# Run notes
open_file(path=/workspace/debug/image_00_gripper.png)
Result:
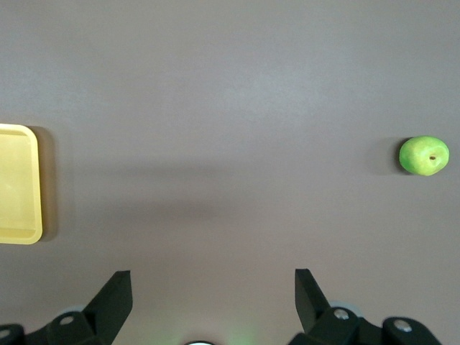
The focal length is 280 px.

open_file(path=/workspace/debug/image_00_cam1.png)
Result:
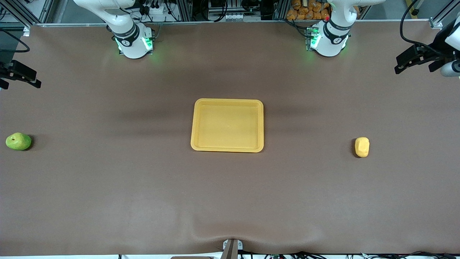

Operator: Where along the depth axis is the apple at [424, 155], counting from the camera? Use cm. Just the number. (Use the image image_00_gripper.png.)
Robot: 54.0
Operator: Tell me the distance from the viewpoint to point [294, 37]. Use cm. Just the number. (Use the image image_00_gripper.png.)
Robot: 56.3
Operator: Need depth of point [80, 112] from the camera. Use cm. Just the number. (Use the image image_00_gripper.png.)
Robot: 59.2
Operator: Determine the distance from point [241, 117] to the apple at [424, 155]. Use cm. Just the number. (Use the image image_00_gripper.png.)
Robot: 36.9
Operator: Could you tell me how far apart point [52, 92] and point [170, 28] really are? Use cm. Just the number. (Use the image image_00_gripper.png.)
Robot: 28.5
